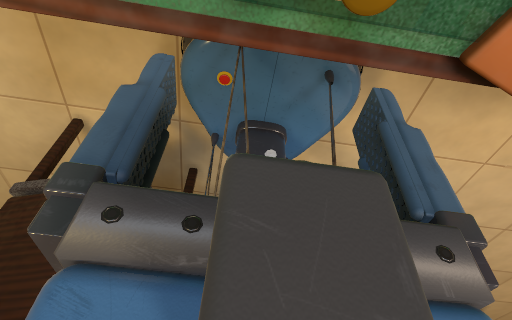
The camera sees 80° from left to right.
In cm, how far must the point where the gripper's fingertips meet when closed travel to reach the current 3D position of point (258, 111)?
86.9

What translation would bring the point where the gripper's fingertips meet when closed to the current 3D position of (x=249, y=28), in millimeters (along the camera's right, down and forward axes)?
(-14, -106, 166)

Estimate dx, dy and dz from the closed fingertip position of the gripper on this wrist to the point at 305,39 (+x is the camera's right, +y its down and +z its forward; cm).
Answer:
(4.6, -9.7, 17.2)

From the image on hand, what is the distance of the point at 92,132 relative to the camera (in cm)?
9.8

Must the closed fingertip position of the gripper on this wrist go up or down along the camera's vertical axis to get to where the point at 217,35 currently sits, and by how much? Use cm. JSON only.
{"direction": "up", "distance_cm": 10.1}

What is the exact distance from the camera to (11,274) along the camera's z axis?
2.649ft

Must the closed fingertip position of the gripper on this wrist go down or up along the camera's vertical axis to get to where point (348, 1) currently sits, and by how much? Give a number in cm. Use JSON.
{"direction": "up", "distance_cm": 6.0}

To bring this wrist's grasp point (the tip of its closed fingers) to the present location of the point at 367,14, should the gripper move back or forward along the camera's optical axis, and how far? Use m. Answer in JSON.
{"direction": "forward", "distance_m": 0.028}

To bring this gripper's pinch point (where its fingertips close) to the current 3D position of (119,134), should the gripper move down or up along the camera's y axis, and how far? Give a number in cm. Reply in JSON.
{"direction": "down", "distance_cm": 2.4}

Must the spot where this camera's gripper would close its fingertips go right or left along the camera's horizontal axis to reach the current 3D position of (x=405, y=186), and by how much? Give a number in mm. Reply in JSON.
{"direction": "right", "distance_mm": 44}

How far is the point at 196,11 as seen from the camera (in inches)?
11.95

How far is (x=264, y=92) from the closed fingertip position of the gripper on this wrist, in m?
0.83

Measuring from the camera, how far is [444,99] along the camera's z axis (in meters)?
1.27

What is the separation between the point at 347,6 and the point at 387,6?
23 mm

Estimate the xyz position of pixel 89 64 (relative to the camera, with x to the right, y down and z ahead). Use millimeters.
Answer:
(-662, -380, 1214)

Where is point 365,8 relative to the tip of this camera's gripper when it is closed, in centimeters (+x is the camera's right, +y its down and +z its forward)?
(5.7, -5.7, 2.6)

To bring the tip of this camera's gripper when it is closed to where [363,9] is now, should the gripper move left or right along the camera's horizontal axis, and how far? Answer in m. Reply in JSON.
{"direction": "right", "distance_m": 0.056}

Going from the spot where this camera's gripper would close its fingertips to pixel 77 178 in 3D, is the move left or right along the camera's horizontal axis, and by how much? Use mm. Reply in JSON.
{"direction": "left", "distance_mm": 56}
